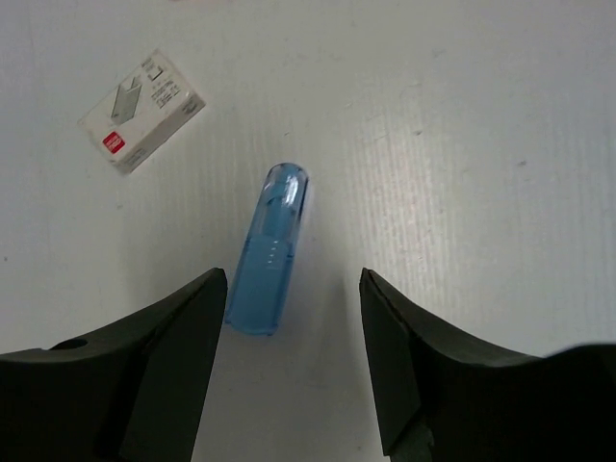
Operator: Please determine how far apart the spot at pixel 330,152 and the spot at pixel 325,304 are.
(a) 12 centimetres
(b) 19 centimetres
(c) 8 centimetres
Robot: c
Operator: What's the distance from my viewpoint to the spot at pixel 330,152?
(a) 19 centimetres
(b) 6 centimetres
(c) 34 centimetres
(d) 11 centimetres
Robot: a
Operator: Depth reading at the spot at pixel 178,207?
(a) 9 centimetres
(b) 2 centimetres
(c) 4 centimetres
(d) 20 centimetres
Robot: d
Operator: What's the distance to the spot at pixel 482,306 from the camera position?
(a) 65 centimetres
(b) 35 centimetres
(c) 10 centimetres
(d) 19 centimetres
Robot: d
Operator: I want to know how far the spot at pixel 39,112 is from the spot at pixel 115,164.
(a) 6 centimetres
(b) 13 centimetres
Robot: a
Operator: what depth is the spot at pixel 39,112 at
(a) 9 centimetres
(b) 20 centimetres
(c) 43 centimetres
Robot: b
